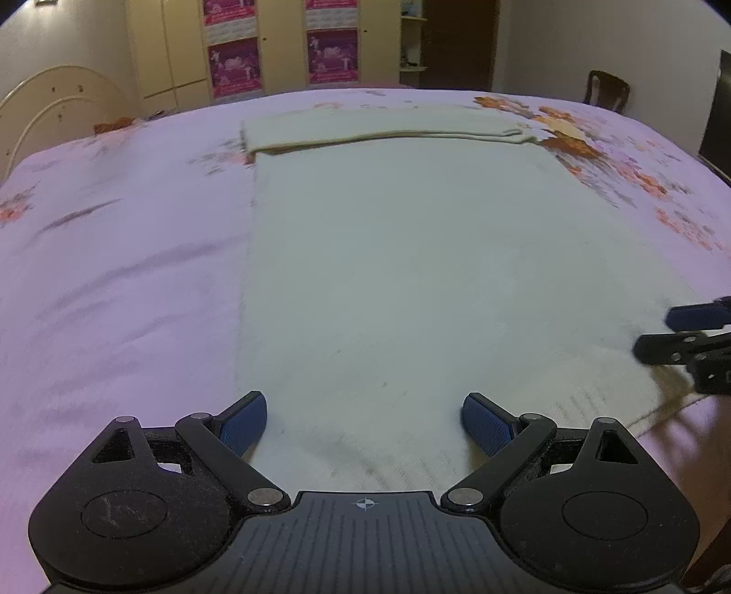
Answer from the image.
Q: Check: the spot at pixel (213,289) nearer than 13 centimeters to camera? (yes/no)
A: No
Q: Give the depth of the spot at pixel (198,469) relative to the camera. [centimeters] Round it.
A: ~7 centimeters
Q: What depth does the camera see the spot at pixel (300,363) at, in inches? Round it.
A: ~6 inches
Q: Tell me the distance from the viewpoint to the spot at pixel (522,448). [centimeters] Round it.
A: ~8 centimeters
